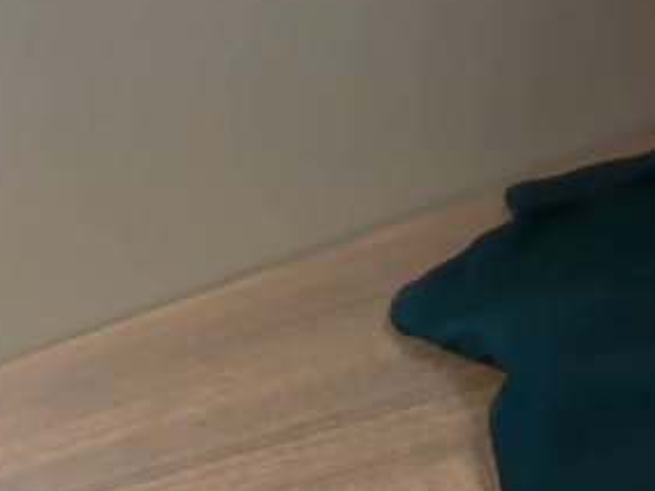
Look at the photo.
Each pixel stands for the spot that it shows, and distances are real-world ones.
Operator: Please give distance of pixel (197, 258) from pixel (598, 267). No need to be exact.
Robot: 30 centimeters.
Operator: Estimate the true distance between pixel (54, 251) and pixel (468, 75). No need to be exact.
Robot: 35 centimeters.
Operator: For my depth test, please say which of pixel (54, 251) and pixel (84, 422) is the farther object.
Robot: Pixel (54, 251).
Operator: So how far away from us is pixel (54, 45) in this picture? No need to be exact.
Robot: 52 centimeters.
Operator: Distance of pixel (468, 75) from the lens? No need to be exact.
Robot: 59 centimeters.
Operator: Checking: how far is pixel (197, 258) from my camera right now? No need to be exact.
Robot: 61 centimeters.
Operator: How far does pixel (598, 267) lie from the point of view of this shot? No need to be exact.
Robot: 45 centimeters.
